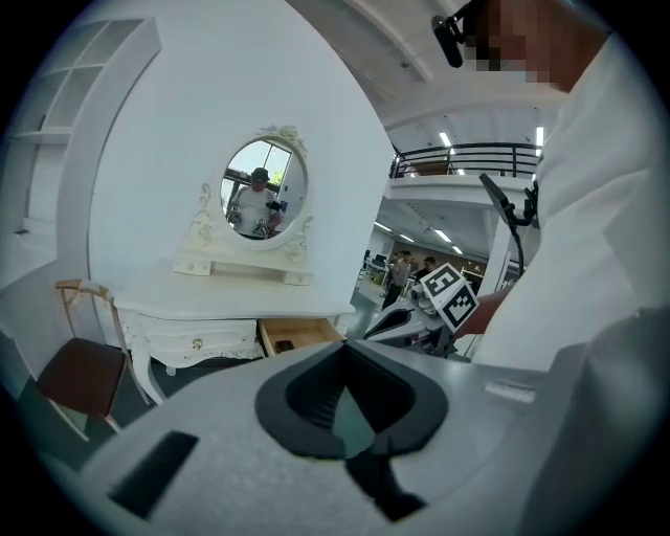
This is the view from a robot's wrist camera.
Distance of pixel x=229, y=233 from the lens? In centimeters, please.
approx. 68.5 centimeters
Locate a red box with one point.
no red box in this image
